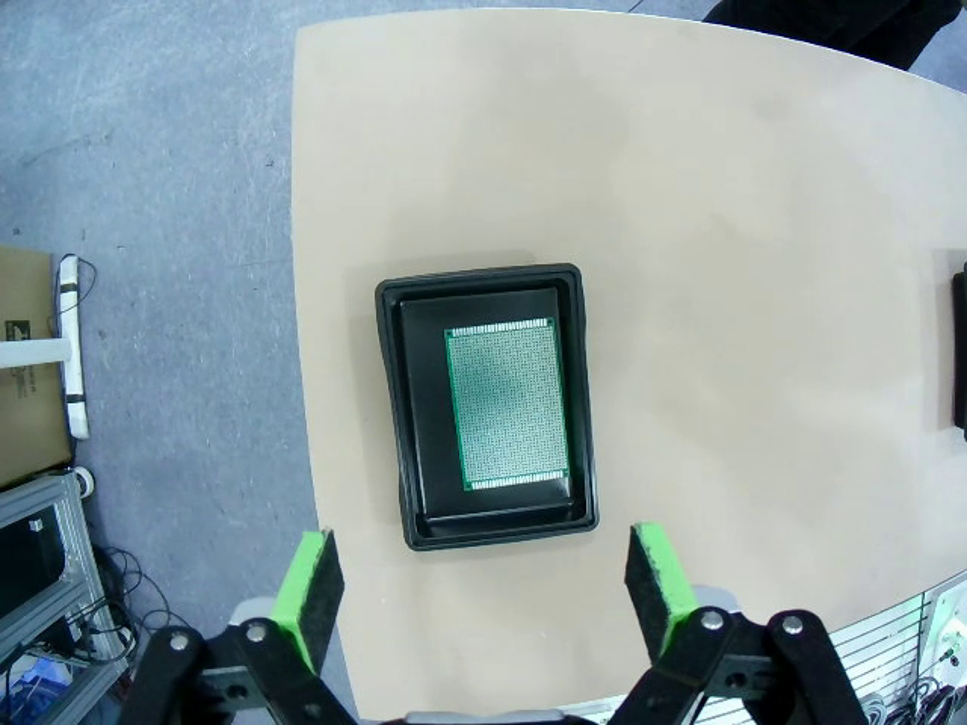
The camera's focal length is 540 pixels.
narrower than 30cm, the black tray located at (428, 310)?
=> yep
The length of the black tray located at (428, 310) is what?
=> About 19.0cm.
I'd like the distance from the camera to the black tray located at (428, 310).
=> Its depth is about 38.4cm.
